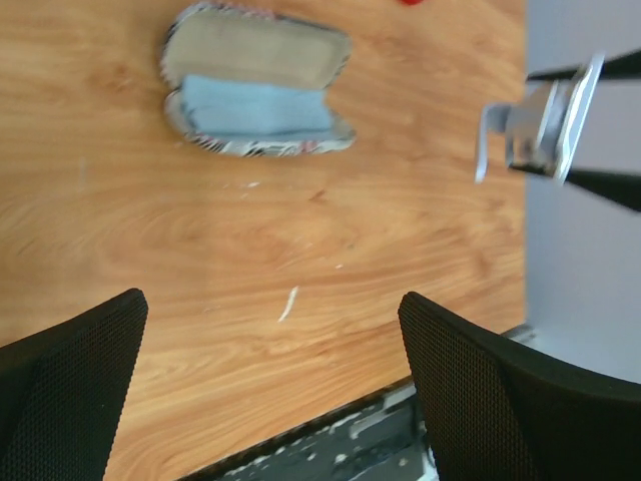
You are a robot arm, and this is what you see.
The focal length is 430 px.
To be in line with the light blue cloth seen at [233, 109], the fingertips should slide 3.1 centimeters to the left.
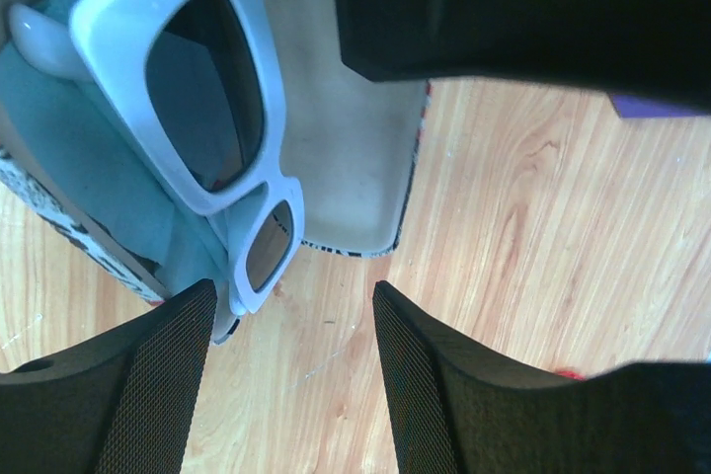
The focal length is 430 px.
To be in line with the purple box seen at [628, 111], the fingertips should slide 20.2 centimeters to the right.
